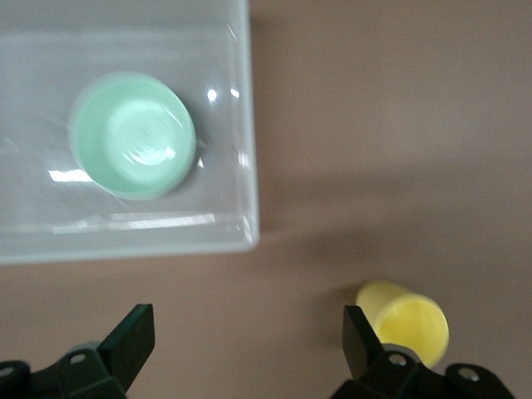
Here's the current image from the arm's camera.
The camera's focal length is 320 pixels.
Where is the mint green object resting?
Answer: In the clear-white plastic bin
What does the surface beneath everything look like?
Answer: It is a plain, smooth brownish surface.
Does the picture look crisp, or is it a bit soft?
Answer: It looks a bit soft and blurry.
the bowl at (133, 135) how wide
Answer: About 5.8 inches.
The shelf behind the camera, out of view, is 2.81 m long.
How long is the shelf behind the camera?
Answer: 2.81 m
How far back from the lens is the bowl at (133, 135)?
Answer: About 14.2 inches.
